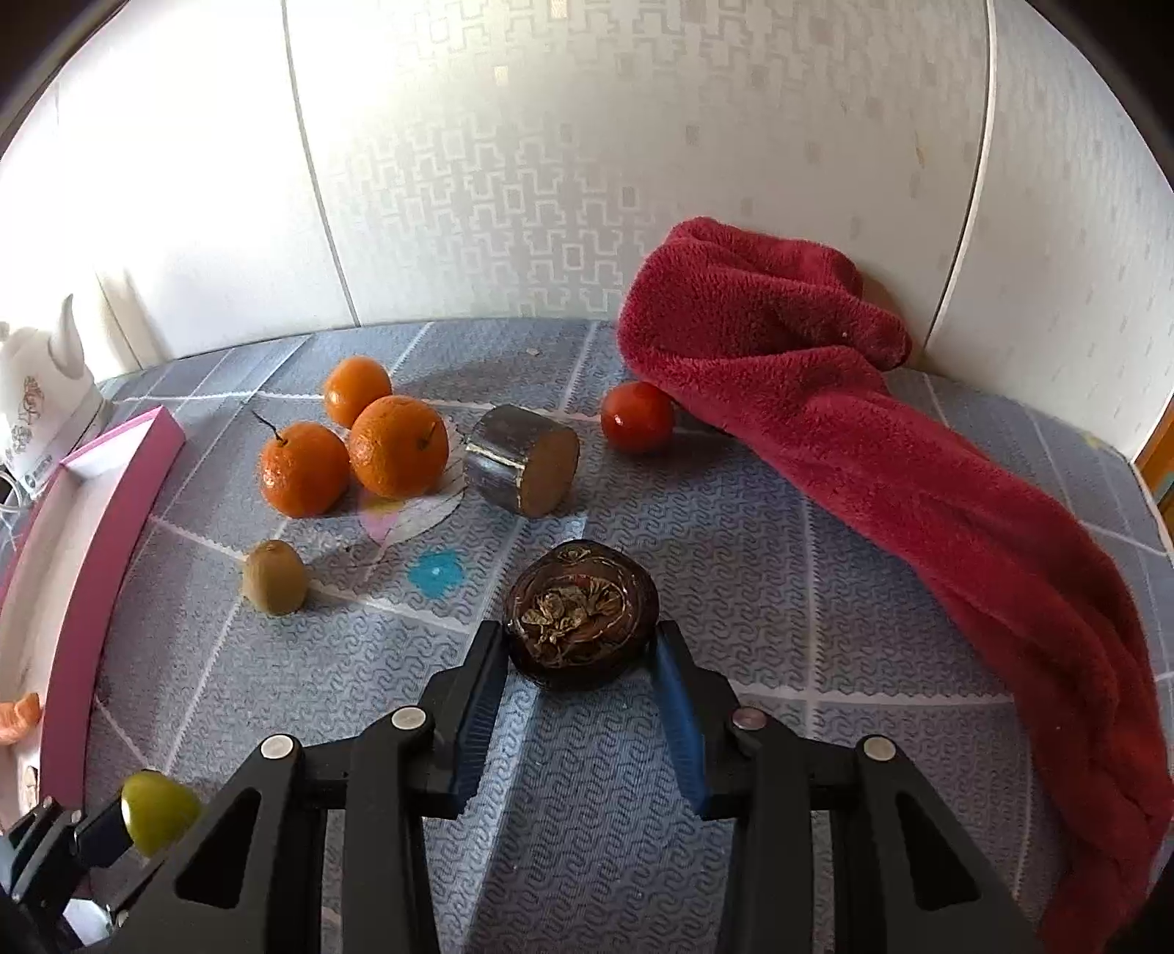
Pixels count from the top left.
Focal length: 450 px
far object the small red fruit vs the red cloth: The small red fruit.
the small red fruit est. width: 28 mm.
